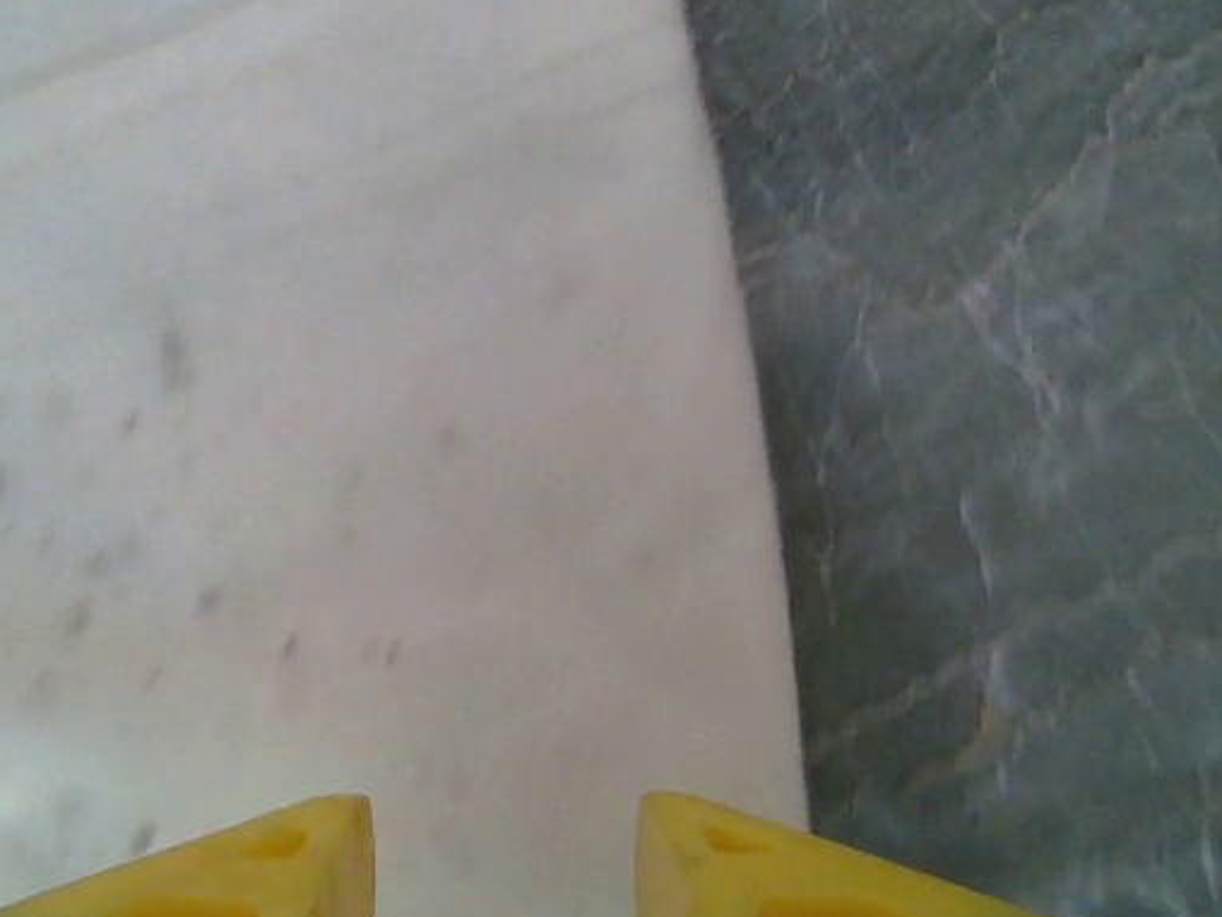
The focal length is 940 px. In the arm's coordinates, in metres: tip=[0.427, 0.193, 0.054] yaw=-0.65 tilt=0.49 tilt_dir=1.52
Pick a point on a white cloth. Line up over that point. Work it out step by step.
White cloth: pixel (244, 419)
Spot straight below the gripper: (554, 768)
Error right in the picture: about -0.042 m
Error up in the picture: about 0.042 m
Picture right, in the arm's axes = (cos(yaw), sin(yaw)) = (cos(-0.65), sin(-0.65)) = (0.796, -0.605)
Picture up, in the arm's axes = (-sin(yaw), cos(yaw)) = (0.605, 0.796)
Move = error right * picture right + error up * picture up = -0.042 * (0.796, -0.605) + 0.042 * (0.605, 0.796) = (-0.008, 0.059) m
New position = tip + move = (0.427, 0.193) + (-0.008, 0.059) = (0.419, 0.252) m
Distance to move = sqrt((-0.008)^2 + 0.059^2) = 0.060 m
Already lined up (within 0.02 m)? 0.060 >= 0.02, so no
